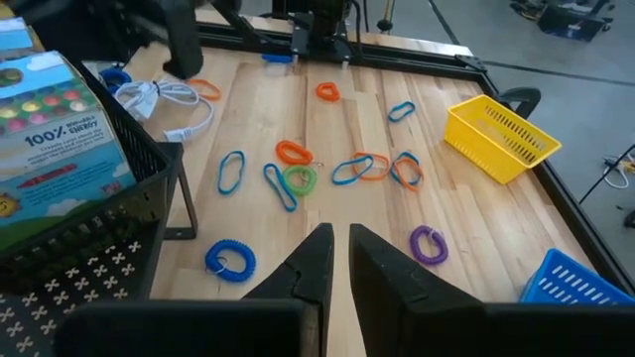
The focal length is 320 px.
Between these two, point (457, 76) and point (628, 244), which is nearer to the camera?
point (457, 76)

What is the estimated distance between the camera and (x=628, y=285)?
1.274 feet

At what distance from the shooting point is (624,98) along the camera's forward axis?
268.3cm

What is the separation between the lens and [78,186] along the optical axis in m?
0.17

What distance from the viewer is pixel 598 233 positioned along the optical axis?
1.433ft

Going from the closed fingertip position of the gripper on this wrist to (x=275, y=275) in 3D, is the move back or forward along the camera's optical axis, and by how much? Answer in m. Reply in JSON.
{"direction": "back", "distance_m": 0.041}

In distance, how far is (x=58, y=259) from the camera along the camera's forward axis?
17.5 centimetres

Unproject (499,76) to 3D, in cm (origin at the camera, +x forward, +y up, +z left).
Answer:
(264.0, 86.2, -152.9)

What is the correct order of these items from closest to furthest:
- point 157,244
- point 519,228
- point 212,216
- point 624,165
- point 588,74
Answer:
point 157,244 → point 212,216 → point 519,228 → point 624,165 → point 588,74

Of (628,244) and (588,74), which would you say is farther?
(588,74)

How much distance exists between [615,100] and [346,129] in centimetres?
326.0

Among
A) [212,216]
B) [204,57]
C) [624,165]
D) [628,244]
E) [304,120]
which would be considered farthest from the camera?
[624,165]

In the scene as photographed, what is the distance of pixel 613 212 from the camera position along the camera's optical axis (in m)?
1.71

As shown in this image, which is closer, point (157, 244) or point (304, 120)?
point (157, 244)

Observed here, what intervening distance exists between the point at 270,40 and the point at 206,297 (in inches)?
21.13

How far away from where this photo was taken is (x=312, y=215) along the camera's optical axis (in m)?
0.41

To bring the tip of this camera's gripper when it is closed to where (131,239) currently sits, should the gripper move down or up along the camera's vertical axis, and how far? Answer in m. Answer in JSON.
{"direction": "down", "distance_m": 0.020}

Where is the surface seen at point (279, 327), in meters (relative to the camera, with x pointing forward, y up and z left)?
(0.034, -0.015, 0.004)

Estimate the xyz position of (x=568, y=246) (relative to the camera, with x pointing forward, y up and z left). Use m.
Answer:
(0.437, -0.090, -0.348)

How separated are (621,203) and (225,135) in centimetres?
224.8

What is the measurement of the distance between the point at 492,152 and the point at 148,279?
0.49 m

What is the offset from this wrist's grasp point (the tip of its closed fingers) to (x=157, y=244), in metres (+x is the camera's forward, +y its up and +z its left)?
(0.105, -0.024, 0.116)

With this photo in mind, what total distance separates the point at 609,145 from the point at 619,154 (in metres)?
0.09

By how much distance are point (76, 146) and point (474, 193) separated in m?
0.48

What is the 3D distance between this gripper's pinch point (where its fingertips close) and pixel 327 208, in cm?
31.6

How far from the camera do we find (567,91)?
2.63 metres

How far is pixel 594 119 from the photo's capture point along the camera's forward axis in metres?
2.39
